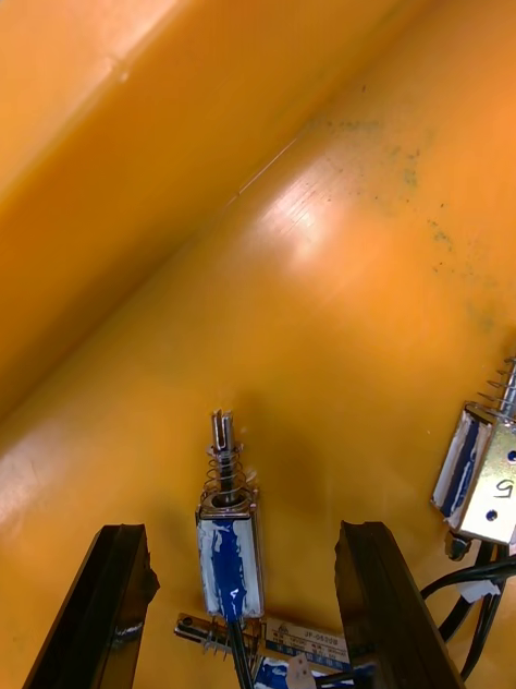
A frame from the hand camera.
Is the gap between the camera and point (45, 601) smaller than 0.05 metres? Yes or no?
No.
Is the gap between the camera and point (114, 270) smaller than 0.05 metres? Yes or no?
No.
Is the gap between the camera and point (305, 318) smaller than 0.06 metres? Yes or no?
No.
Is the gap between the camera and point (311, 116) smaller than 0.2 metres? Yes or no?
Yes.
